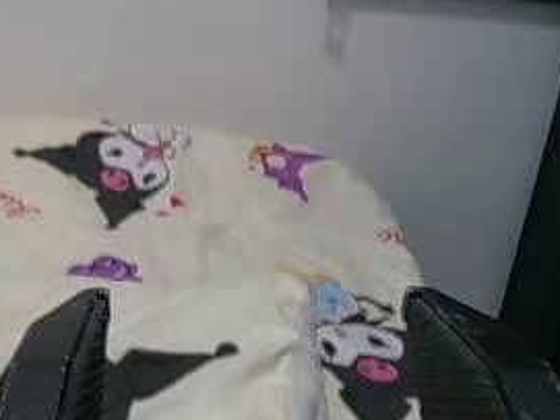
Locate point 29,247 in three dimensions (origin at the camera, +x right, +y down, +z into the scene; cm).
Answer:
(-29.2, 4.3, 95.0)

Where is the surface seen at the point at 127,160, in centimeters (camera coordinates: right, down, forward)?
(-21.7, -7.0, 116.8)

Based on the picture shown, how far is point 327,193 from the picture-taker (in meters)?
1.194

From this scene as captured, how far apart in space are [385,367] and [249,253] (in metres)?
0.246

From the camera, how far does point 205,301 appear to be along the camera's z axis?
0.734m

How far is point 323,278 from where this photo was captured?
100.5cm

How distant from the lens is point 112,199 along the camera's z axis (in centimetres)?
109.8

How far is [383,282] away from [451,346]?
0.931 meters

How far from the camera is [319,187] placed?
1203mm

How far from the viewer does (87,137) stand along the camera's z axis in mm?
1191

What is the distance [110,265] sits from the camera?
37.03 inches

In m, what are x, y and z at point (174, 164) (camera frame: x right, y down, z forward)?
(-0.152, -0.065, 1.187)

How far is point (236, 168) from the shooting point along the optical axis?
3.959ft

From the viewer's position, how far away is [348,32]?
1.308 m

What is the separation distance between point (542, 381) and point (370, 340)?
2.708ft
